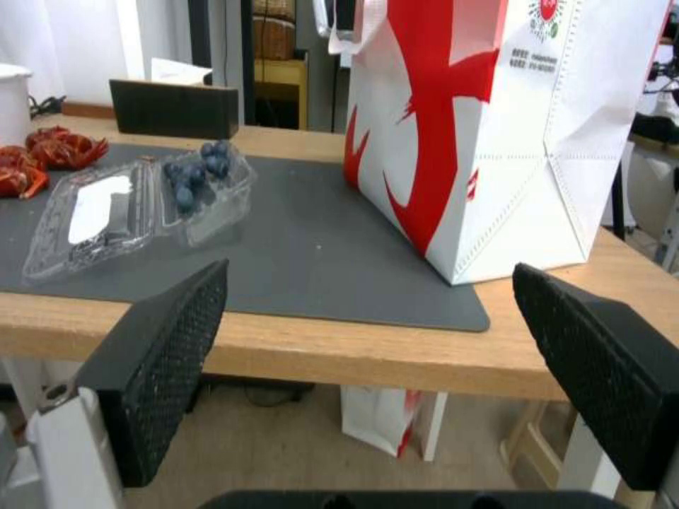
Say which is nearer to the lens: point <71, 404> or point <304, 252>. point <71, 404>
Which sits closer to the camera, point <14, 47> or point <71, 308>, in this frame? point <71, 308>
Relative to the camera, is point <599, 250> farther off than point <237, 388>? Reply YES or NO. NO
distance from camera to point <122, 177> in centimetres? 40.2 cm
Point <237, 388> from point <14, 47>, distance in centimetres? 95.1 cm
